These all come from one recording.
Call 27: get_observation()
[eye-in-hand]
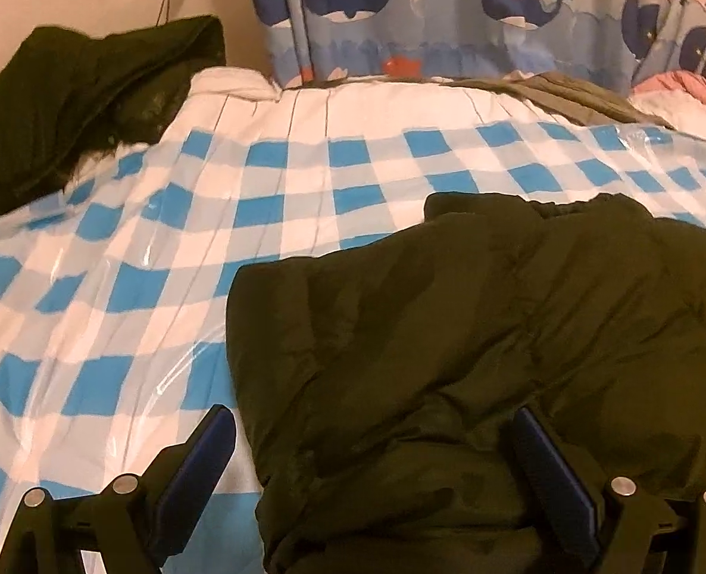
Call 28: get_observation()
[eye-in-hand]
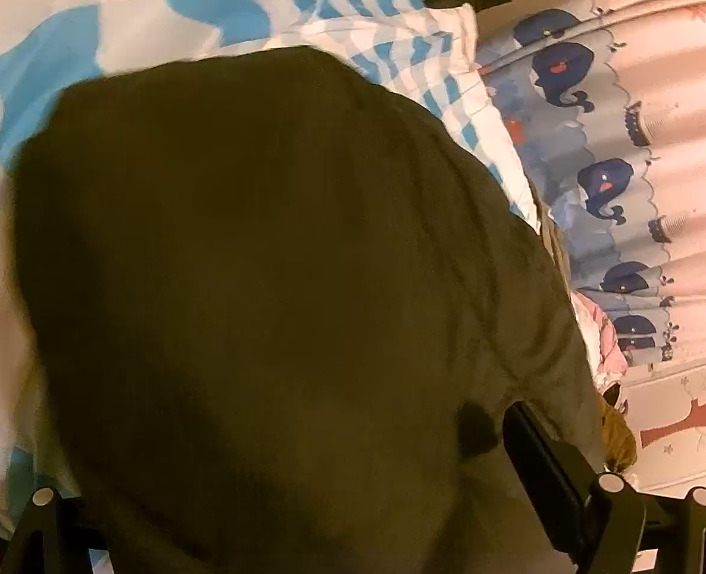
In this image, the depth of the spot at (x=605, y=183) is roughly 983 millimetres.
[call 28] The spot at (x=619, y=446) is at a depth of 1168 millimetres.
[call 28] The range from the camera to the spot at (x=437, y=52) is 561 millimetres.
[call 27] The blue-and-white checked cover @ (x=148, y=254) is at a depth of 317 millimetres.
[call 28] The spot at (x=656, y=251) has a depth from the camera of 1032 millimetres.
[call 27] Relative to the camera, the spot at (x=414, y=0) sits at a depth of 649 millimetres.
